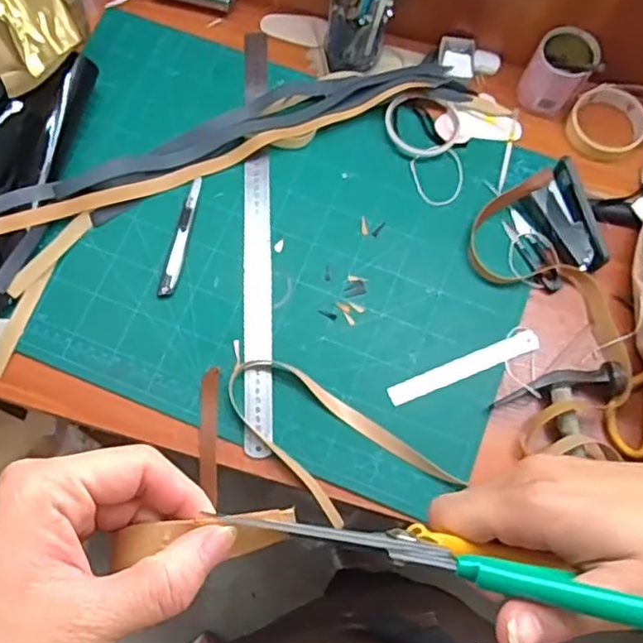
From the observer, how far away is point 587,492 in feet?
0.865

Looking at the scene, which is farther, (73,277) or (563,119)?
(563,119)

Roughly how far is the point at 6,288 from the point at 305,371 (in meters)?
0.333

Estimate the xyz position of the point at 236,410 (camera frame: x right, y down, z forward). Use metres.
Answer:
(-0.090, 0.093, 0.660)

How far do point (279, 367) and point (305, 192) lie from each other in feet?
0.690

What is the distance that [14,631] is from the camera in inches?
7.04

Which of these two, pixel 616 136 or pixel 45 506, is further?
pixel 616 136

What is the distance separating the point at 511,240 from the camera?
757 mm

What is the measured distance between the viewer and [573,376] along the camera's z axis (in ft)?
2.228

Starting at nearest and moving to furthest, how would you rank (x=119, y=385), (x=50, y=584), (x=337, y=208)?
(x=50, y=584) < (x=119, y=385) < (x=337, y=208)

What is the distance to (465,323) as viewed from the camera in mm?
722

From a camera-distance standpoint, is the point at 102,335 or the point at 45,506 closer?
the point at 45,506

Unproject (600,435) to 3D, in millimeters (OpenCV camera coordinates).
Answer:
(281, 119, 692)

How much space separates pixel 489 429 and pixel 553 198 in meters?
0.264

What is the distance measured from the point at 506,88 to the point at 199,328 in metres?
0.473

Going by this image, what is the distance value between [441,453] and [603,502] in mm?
426

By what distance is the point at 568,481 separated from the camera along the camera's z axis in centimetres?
27.2

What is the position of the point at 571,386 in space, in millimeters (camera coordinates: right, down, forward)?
(246, 67, 678)

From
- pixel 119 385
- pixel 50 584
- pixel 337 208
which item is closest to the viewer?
pixel 50 584

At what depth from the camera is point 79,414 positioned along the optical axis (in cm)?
65.0

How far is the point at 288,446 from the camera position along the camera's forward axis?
65.7 cm

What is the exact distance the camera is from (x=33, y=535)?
7.57 inches

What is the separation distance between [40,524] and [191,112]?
65.1cm
